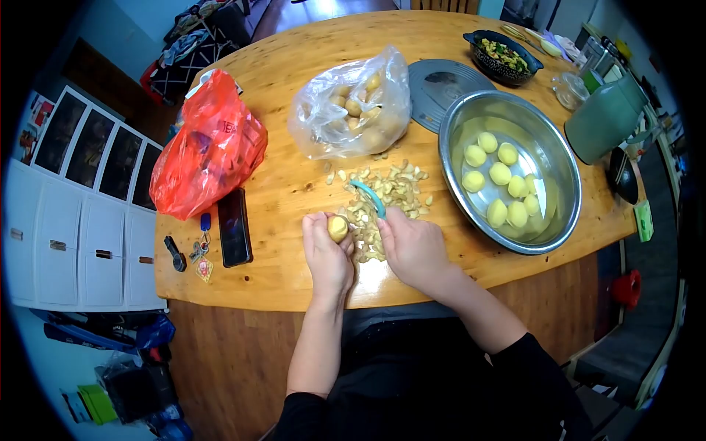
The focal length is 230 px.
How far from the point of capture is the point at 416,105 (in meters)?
0.43

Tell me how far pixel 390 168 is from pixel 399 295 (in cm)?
23.7

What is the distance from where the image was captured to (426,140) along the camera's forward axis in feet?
1.38

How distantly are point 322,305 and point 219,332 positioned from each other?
1.34 meters

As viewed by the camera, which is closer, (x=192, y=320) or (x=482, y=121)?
(x=482, y=121)

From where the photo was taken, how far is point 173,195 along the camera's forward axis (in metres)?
0.36

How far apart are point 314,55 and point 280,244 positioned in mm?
550

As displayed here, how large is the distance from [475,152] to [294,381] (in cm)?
53.6

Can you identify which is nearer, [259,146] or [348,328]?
[259,146]

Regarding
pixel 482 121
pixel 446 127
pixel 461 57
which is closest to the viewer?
pixel 446 127

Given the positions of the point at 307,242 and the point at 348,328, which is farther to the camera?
the point at 348,328

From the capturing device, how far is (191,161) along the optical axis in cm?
38.5

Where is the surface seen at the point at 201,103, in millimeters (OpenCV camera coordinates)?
(-290, -240, 318)

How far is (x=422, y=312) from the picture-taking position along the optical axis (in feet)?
1.57

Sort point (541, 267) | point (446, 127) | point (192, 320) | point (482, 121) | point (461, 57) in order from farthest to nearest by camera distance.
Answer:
point (192, 320) > point (461, 57) > point (482, 121) > point (541, 267) > point (446, 127)

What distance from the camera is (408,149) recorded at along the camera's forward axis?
1.394ft

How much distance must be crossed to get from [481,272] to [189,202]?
0.60 metres

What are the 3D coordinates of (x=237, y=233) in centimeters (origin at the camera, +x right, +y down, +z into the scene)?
(-24.3, 1.2, 44.5)

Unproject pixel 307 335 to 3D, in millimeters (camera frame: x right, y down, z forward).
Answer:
(-69, 172, 331)

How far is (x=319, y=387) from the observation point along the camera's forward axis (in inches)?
13.31

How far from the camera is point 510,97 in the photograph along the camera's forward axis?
29.1 centimetres

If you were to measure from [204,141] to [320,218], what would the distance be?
31.6 cm

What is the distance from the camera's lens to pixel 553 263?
33.6 cm
